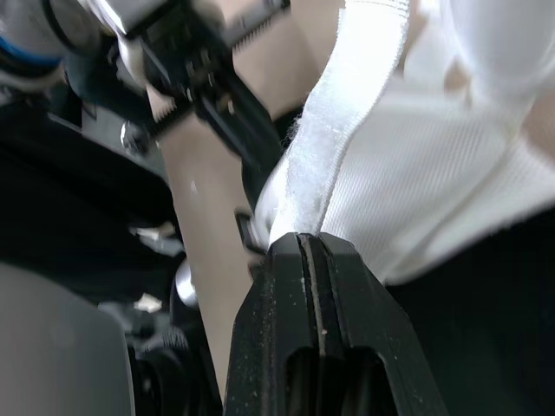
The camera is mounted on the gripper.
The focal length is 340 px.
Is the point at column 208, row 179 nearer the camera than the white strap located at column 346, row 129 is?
no
